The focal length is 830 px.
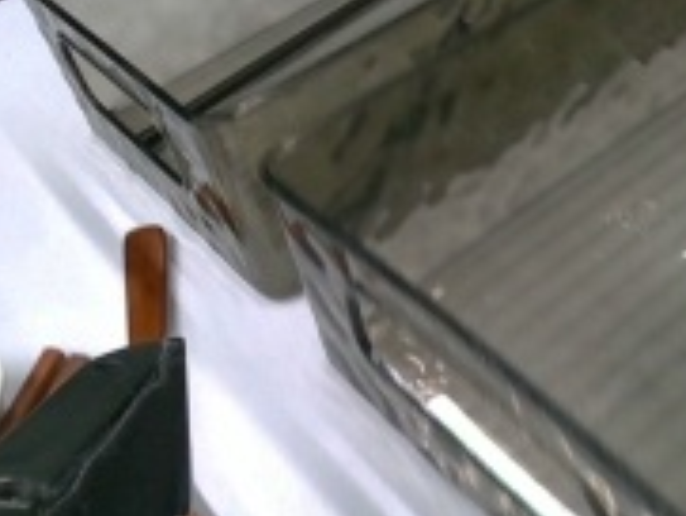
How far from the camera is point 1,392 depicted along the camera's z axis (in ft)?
0.817

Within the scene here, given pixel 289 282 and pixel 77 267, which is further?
pixel 77 267

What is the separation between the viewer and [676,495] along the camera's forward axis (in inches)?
8.06

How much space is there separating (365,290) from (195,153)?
83 millimetres

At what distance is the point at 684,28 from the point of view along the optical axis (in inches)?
11.57

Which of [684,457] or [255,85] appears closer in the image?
[684,457]

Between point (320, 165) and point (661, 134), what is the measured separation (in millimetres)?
149

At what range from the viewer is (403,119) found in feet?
0.765

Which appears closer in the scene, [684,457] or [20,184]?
[684,457]

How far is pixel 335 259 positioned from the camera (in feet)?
0.641

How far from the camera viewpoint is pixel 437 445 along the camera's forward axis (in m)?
0.210

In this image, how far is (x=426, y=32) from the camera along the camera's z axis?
9.88 inches

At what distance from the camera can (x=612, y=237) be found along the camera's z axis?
27.1 centimetres

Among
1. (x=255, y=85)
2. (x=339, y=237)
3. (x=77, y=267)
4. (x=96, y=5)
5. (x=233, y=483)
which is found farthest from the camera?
(x=255, y=85)

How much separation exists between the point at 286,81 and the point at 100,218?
129mm

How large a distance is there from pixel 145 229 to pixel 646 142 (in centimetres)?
18.7

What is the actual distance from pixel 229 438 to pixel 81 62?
152 millimetres

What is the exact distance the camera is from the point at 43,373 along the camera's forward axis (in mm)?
269

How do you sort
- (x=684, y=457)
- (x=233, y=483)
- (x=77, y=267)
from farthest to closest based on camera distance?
(x=77, y=267) > (x=233, y=483) > (x=684, y=457)

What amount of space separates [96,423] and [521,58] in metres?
0.205

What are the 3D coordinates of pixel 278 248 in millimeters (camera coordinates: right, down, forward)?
(-20, -3, 267)

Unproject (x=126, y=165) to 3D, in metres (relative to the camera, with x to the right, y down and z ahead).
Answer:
(-0.089, -0.038, 0.350)

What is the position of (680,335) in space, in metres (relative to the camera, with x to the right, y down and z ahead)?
(0.101, 0.023, 0.239)
